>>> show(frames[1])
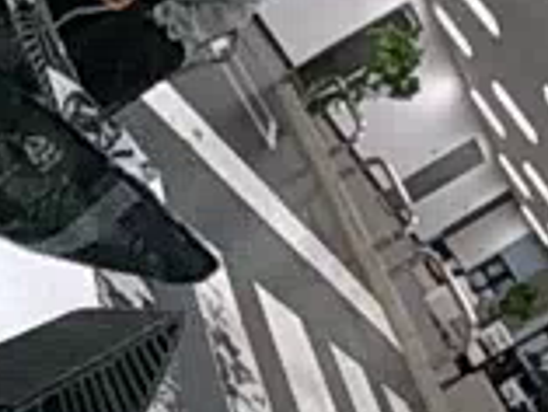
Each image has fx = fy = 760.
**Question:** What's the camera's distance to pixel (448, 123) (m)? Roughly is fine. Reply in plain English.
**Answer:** The depth is 9.0 metres.

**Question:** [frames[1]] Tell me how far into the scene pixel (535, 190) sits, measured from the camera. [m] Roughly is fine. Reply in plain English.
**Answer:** Depth: 8.9 metres.

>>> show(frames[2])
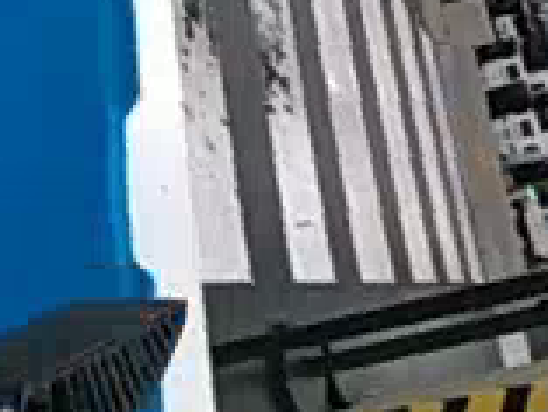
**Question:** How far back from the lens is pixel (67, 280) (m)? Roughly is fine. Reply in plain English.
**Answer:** Its depth is about 0.4 metres.

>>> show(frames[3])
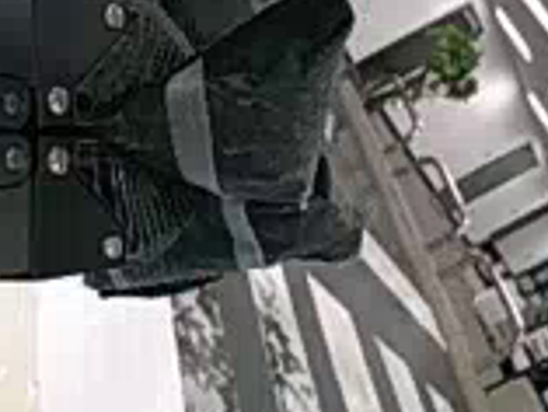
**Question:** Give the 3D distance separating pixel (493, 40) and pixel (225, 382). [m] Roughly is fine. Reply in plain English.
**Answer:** Roughly 6.7 metres in a straight line.

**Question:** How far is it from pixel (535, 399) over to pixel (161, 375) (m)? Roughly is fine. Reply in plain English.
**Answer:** ~6.8 metres

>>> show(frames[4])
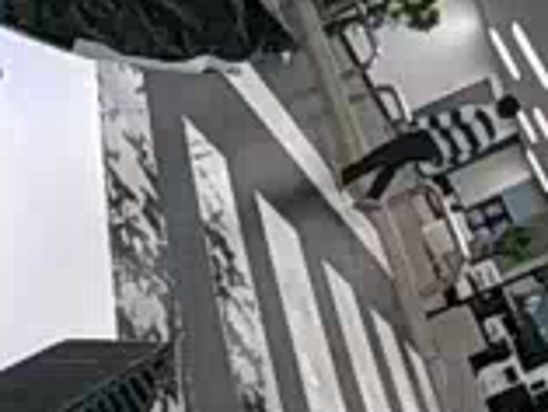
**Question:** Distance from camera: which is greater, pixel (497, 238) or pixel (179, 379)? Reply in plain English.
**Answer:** Pixel (497, 238), by depth.

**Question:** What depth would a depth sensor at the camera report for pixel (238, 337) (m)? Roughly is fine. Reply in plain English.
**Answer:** Approximately 3.1 metres.

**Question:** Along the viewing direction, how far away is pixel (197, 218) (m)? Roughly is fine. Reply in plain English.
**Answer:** Looks like 3.2 metres.

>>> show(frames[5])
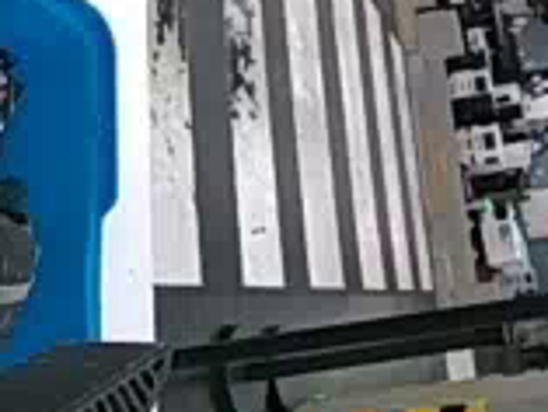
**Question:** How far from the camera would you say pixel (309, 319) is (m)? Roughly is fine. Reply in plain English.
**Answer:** Roughly 3.4 metres.

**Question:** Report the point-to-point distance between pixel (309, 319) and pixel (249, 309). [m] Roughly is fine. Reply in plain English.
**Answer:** Approximately 0.6 metres.

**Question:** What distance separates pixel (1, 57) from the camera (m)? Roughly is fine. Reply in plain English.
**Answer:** It's 0.5 metres away.

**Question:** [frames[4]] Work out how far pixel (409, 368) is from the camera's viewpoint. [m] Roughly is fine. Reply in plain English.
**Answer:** It's about 6.1 metres away.

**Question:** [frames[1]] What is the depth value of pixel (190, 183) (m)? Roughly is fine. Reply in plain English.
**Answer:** 4.2 metres, roughly.

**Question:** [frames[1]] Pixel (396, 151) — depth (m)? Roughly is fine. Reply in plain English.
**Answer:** Estimated at 9.0 metres.

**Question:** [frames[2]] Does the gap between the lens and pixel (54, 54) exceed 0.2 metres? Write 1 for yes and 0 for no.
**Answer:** 1

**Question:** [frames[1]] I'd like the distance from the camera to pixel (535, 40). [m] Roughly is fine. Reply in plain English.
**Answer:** Around 6.8 metres.

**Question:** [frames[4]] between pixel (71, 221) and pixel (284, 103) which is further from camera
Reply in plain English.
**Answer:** Pixel (284, 103).

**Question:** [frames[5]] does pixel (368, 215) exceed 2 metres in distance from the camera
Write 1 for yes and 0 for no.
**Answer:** 1

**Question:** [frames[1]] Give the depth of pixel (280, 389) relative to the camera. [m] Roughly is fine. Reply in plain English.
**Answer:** 3.7 metres, roughly.

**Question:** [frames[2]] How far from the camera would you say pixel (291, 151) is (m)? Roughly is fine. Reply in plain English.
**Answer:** Approximately 3.0 metres.

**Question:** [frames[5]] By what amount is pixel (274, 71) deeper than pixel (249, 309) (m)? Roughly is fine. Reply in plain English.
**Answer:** By about 0.6 metres.

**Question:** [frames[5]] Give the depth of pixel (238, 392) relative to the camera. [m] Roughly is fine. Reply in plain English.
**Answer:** Looks like 2.6 metres.

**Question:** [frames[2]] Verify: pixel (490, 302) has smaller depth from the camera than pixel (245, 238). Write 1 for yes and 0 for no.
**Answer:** 1

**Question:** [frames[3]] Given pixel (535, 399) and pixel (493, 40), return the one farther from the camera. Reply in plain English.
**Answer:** Pixel (493, 40), it's more distant.

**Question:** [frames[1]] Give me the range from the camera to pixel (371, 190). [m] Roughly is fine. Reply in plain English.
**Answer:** Approximately 8.8 metres.

